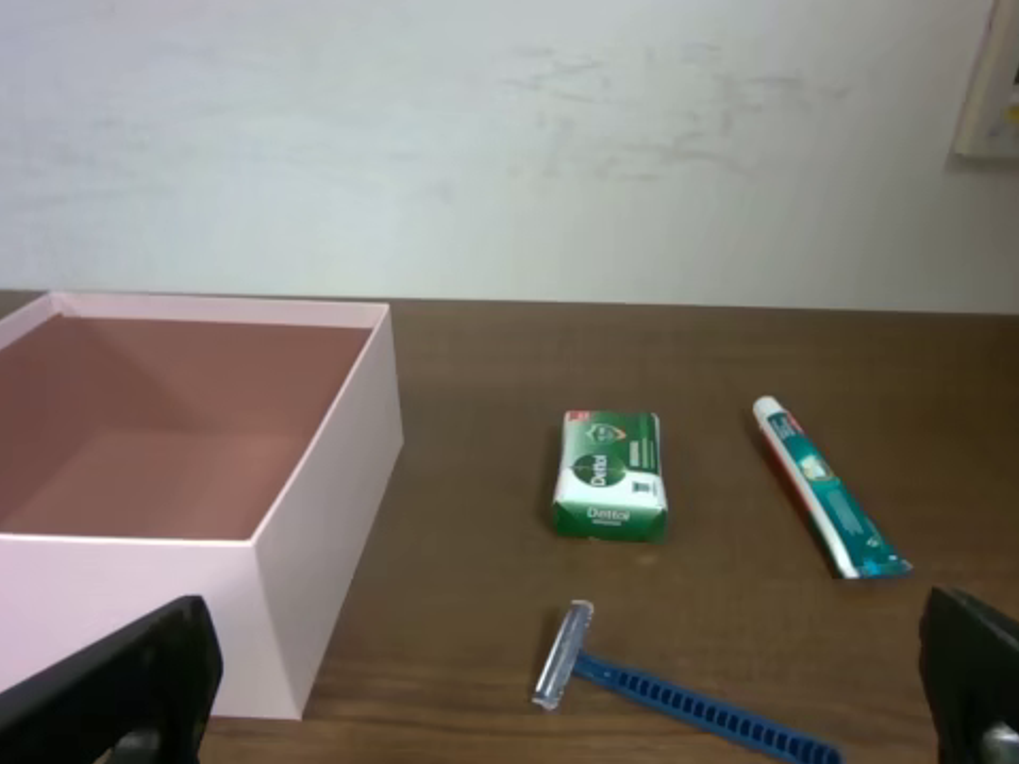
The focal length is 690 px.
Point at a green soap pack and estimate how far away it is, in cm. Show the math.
Position in the image: (611, 490)
Opposite edges: (560, 475), (660, 475)
Apparent size = 660 − 560 = 100 px
Physical size ≈ 5.2 cm
Distance = focal length × physical size ÷ apparent size = 690 × 5.2 ÷ 100 = 35.9 cm
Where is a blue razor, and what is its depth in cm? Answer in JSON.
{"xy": [681, 703], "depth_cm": 26.8}
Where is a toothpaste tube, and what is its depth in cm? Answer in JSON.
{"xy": [866, 560], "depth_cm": 33.3}
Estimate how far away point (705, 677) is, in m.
0.285
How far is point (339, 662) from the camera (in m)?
0.287
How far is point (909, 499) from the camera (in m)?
0.391
